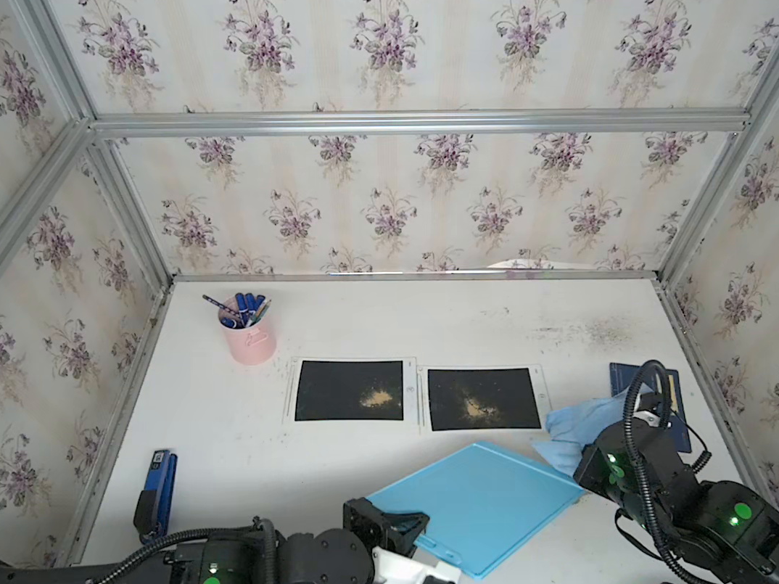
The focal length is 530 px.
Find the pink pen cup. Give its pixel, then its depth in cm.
(253, 344), 101.9 cm
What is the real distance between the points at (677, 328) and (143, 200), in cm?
118.3
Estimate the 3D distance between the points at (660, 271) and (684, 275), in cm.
5.6
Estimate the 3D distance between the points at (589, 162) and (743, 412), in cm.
57.9
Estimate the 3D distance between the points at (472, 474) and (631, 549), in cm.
22.5
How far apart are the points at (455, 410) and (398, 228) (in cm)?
43.7
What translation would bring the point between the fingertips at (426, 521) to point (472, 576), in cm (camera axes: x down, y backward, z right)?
2.1, 9.5, 4.3
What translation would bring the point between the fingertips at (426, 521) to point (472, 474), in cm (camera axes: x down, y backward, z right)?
-2.2, -12.1, 7.2
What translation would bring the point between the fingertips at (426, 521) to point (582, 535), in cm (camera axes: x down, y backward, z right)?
1.0, 1.6, 18.2
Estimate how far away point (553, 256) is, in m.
1.26
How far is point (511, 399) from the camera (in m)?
1.02
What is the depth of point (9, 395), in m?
0.80
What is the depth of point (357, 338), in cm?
111.7
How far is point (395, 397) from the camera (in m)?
1.02
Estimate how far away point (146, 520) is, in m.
0.82
